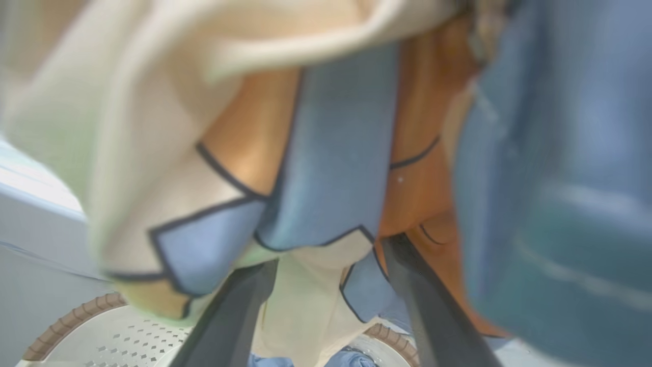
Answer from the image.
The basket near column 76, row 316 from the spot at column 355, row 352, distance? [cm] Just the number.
20.9

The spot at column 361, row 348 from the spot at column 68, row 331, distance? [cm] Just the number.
21.0

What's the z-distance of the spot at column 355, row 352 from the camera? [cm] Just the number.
21.5

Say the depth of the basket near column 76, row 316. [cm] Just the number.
15.5

